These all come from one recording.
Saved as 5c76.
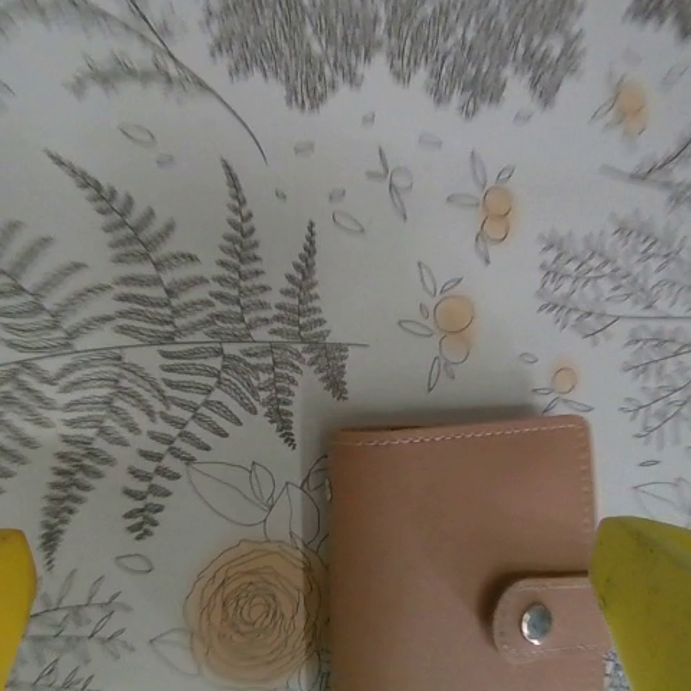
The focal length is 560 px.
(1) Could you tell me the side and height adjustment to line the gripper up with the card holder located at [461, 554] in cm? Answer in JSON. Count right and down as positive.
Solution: {"right_cm": 4.0, "down_cm": 4.0}
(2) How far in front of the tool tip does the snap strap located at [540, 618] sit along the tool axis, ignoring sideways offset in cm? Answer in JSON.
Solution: {"result_cm": 3.0}
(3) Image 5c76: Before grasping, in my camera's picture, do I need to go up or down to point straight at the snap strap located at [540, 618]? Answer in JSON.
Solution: {"result": "down"}
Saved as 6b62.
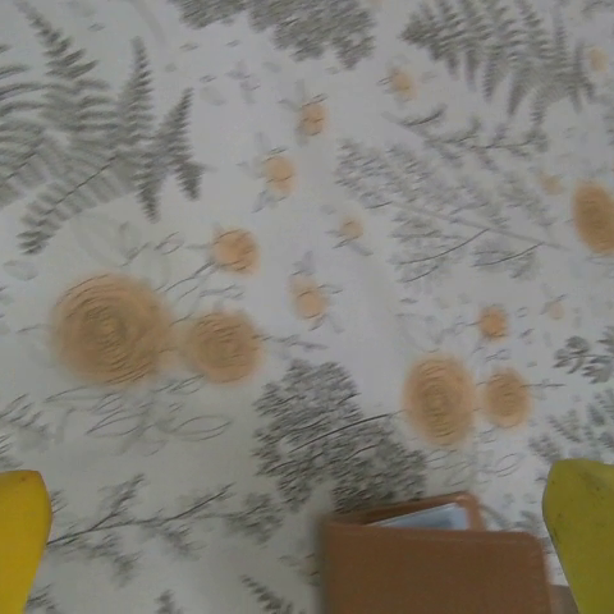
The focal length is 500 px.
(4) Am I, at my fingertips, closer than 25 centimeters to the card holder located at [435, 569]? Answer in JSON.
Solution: {"result": true}
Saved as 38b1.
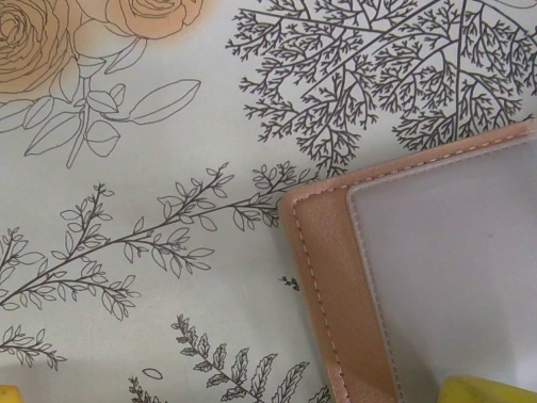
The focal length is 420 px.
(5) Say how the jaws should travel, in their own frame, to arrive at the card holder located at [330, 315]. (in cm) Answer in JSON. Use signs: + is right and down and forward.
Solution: {"right_cm": 2.4, "down_cm": -1.4, "forward_cm": 1.4}
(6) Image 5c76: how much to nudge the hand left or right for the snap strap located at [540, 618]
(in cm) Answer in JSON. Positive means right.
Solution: {"right_cm": 6.1}
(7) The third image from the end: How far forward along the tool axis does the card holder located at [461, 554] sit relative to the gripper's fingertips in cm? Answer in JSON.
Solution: {"result_cm": 3.7}
